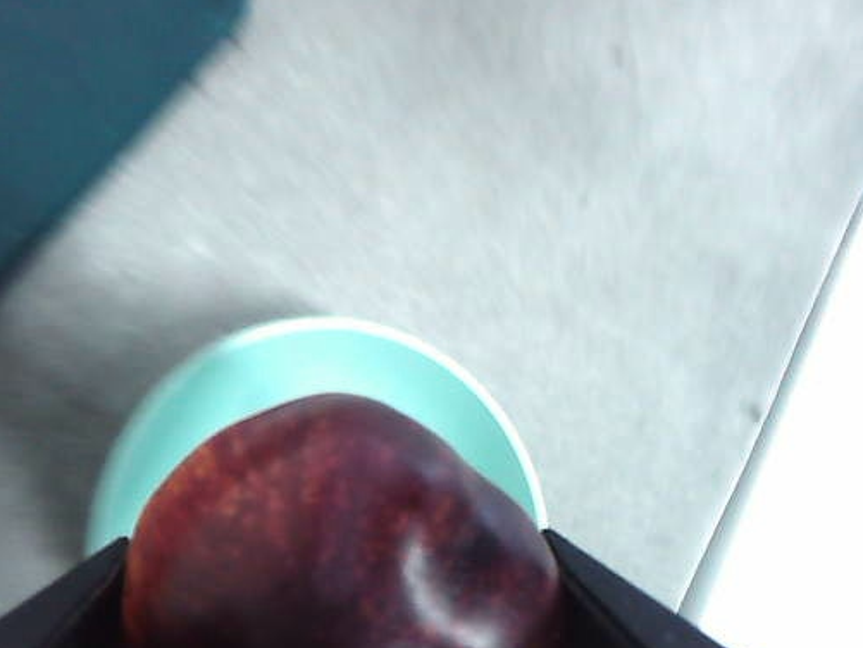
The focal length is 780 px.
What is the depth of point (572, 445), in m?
0.289
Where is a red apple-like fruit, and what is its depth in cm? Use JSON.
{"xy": [343, 604], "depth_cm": 8.9}
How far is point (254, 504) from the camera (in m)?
0.095
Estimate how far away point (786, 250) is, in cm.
33.4
